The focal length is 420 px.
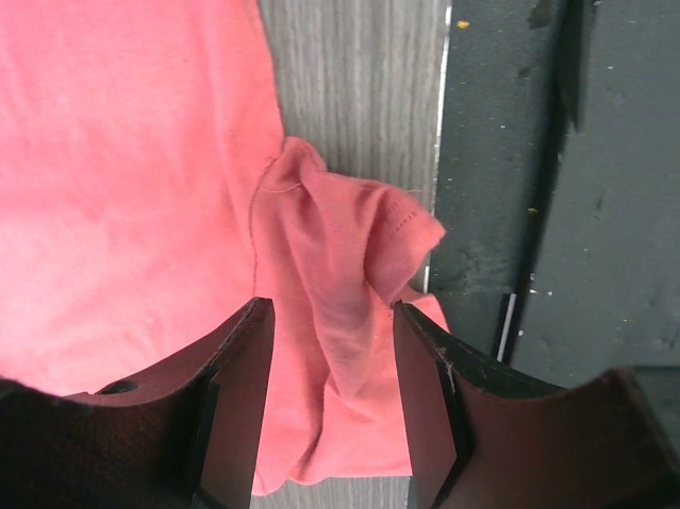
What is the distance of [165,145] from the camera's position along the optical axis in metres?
0.167

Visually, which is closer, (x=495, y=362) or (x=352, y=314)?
(x=495, y=362)

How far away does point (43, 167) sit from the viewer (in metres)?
0.182

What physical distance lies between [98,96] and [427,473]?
0.174 m

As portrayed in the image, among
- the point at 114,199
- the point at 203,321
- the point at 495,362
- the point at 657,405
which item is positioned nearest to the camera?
the point at 657,405

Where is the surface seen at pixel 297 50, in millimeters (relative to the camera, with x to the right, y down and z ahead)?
(-15, -71, 145)

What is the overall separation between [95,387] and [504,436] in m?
0.262

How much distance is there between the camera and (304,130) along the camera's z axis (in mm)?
158

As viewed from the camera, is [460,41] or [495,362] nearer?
[495,362]

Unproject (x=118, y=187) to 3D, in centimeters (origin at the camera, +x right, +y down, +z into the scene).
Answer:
(-9.5, -2.9, 18.0)

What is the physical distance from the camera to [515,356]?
19.2 centimetres

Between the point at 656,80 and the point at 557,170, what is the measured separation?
38 millimetres

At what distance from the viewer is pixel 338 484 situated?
10.33 inches

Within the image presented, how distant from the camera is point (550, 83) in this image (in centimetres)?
15.2

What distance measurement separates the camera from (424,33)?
136mm

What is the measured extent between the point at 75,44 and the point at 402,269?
14.7 centimetres

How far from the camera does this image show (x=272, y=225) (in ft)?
0.544

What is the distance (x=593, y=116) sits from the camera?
0.456 ft

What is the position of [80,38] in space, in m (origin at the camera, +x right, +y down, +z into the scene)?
(-0.096, -0.079, 0.153)

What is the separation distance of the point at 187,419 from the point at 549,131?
0.157 m

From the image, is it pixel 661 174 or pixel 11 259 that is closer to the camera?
pixel 661 174

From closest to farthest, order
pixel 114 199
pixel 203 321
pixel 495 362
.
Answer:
1. pixel 495 362
2. pixel 114 199
3. pixel 203 321
